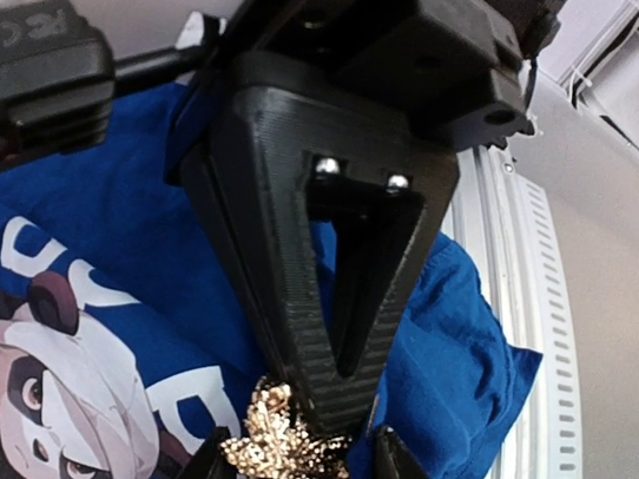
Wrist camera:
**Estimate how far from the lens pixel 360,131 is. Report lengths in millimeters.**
Depth: 90 mm.

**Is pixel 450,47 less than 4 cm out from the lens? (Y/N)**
N

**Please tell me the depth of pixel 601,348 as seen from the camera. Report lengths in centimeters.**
Around 26.9 cm.

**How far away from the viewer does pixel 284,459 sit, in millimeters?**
That's 86 mm.

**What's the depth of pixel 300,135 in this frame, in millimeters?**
It's about 80 mm away.

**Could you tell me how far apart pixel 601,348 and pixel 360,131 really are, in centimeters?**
Somewhere around 31.0 cm.

